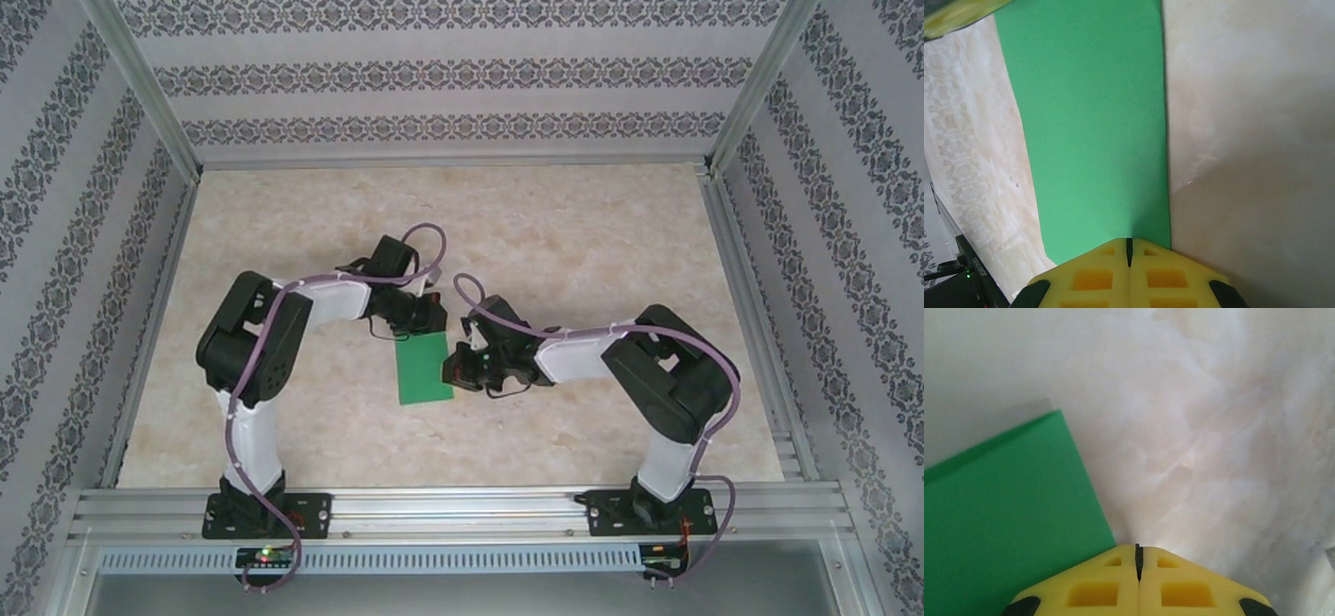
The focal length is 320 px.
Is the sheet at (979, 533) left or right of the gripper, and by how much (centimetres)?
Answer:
left: 3.1
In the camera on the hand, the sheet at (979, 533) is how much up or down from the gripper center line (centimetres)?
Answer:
up: 3.0
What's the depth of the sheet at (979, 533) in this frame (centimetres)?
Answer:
6.1
